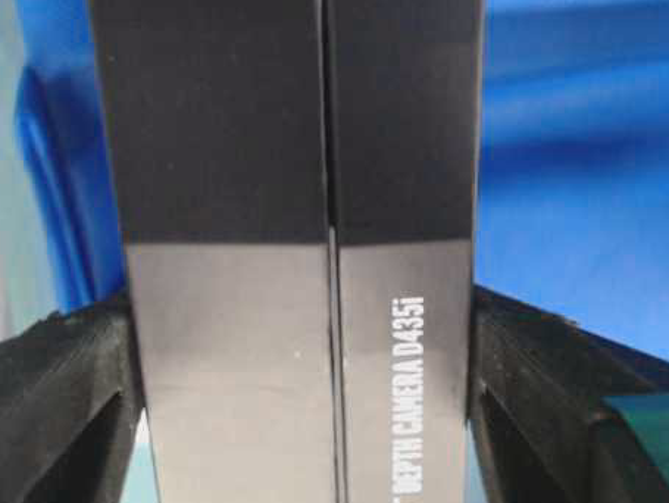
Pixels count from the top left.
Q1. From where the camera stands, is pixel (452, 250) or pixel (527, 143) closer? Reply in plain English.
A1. Of pixel (452, 250) and pixel (527, 143), the one in front from the camera's view is pixel (452, 250).

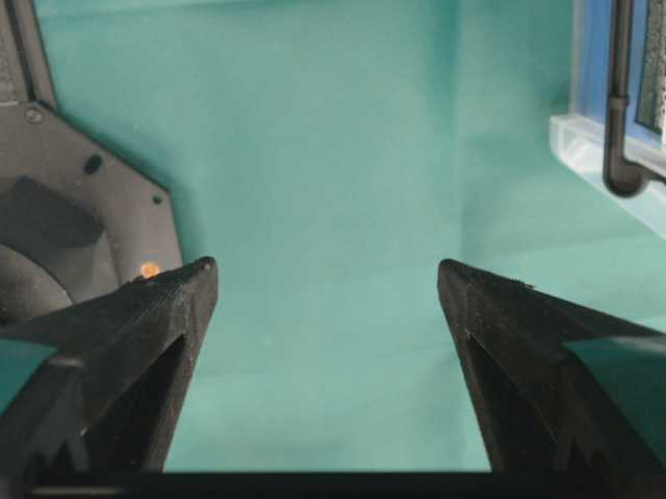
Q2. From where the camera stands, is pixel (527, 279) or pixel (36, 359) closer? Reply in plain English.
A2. Of pixel (527, 279) and pixel (36, 359), the one in front from the camera's view is pixel (36, 359).

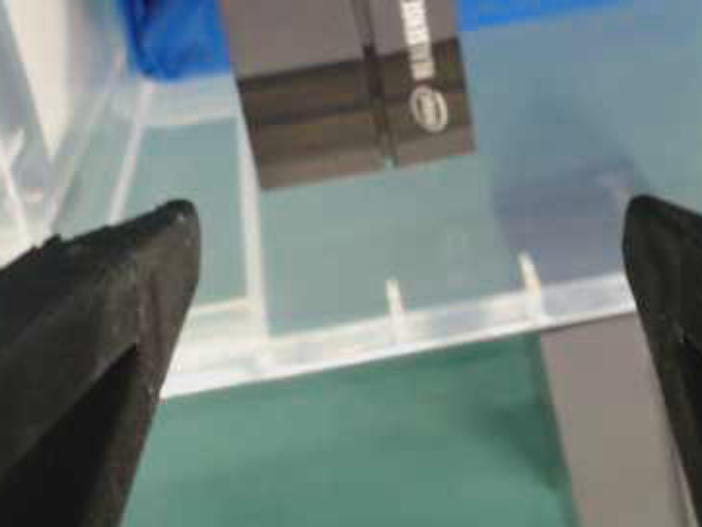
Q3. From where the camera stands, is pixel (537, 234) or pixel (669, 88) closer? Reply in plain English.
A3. Of pixel (537, 234) and pixel (669, 88), the one in front from the camera's view is pixel (537, 234).

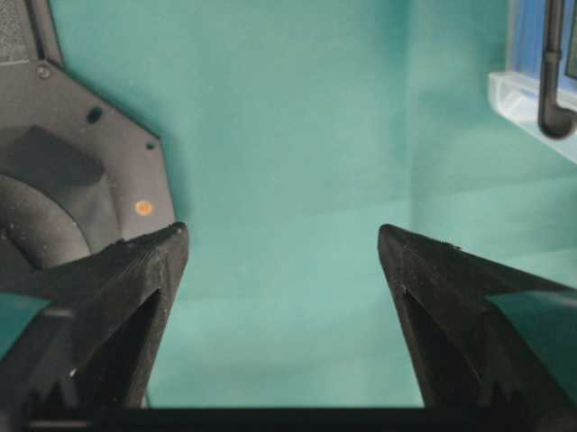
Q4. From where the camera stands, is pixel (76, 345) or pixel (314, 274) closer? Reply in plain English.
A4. Of pixel (76, 345) and pixel (314, 274), the one in front from the camera's view is pixel (76, 345).

